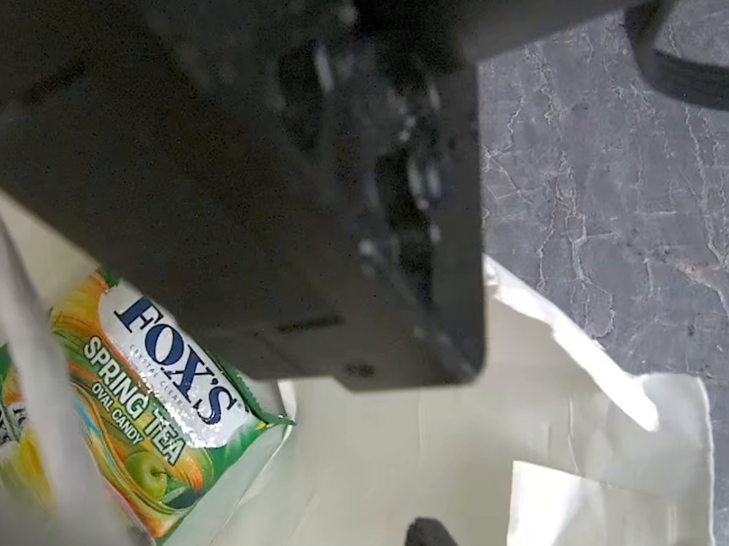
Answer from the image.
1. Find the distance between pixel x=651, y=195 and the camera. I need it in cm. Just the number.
40.1
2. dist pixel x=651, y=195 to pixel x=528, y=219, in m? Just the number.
0.080
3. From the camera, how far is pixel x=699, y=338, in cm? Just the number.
35.4
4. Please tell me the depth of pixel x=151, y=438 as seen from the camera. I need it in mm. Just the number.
186
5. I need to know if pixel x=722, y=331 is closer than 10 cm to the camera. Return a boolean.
false
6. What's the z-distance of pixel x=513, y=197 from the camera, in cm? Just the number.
40.0
